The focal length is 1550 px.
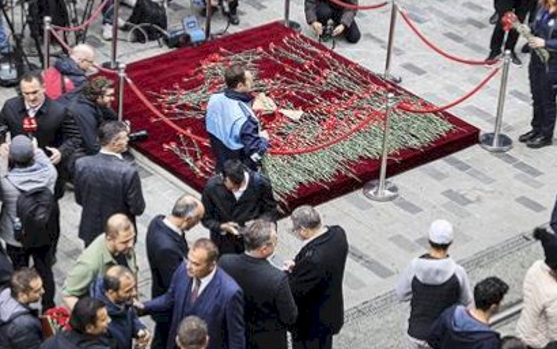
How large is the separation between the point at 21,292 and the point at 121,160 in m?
1.90

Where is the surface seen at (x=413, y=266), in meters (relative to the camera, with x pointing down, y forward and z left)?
(0.59, 9.87, -0.86)

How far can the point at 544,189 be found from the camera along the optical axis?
13.8m

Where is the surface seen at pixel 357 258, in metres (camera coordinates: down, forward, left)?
(0.68, 12.59, -0.64)

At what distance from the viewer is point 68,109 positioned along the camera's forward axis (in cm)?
1177

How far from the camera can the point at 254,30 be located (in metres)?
16.0

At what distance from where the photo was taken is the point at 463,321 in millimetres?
9371

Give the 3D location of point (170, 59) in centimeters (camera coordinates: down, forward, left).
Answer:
(-114, 1531, 107)

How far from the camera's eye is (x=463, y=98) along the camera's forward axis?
44.7ft

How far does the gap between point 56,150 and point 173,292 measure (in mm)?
2385

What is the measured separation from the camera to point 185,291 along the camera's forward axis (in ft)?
31.1

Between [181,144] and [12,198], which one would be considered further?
[181,144]

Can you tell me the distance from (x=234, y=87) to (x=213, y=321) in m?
2.80

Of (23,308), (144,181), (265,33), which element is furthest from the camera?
(265,33)

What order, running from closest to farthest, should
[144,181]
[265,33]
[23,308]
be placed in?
[23,308], [144,181], [265,33]

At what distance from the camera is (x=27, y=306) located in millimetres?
9245

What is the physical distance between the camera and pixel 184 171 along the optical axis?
13.4m

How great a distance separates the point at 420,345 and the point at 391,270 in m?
2.35

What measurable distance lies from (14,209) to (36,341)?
1706 mm

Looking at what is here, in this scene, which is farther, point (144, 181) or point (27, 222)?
point (144, 181)

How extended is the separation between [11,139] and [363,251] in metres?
3.03

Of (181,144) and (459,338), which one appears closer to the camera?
(459,338)

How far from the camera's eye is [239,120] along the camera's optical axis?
11.8 meters
